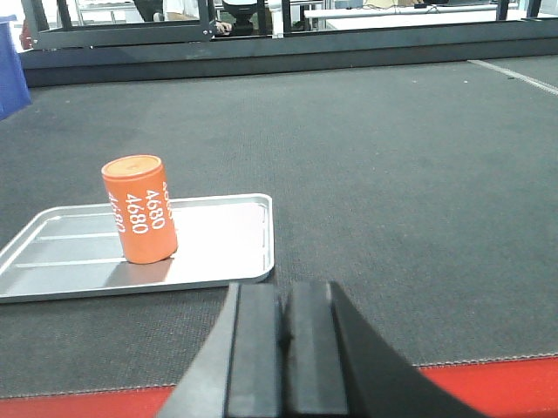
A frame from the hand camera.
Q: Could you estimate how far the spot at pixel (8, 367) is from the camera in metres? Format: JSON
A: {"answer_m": 0.274}
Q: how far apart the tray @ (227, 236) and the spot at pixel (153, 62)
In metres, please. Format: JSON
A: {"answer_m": 0.754}
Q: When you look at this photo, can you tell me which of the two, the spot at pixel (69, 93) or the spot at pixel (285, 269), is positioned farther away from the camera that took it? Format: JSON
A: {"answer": "spot at pixel (69, 93)"}
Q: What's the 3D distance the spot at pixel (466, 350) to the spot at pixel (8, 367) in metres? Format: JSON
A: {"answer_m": 0.286}
